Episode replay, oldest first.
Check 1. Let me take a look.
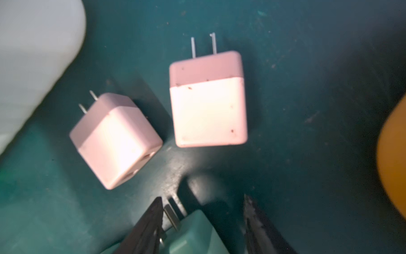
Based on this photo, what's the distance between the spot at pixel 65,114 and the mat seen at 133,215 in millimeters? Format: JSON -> {"estimate_mm": 101}
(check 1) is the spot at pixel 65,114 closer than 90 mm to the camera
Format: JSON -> {"estimate": false}
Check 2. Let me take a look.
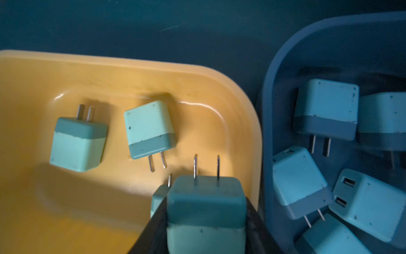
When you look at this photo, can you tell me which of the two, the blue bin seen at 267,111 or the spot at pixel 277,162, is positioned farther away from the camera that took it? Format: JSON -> {"estimate": "spot at pixel 277,162"}
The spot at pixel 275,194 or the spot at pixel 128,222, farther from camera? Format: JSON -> {"estimate": "spot at pixel 128,222"}
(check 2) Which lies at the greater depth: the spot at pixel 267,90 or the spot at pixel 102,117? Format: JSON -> {"estimate": "spot at pixel 102,117"}
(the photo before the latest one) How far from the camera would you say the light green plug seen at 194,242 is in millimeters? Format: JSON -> {"estimate_mm": 81}
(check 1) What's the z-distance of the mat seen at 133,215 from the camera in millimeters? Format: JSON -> {"estimate_mm": 116}
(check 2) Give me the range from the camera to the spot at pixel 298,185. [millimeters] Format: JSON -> {"estimate_mm": 132}
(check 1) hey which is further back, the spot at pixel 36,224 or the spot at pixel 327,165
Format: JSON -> {"estimate": "spot at pixel 36,224"}
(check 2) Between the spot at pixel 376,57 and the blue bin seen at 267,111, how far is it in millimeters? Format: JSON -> {"estimate_mm": 123}
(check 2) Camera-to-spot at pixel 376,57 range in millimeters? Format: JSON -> {"estimate_mm": 132}
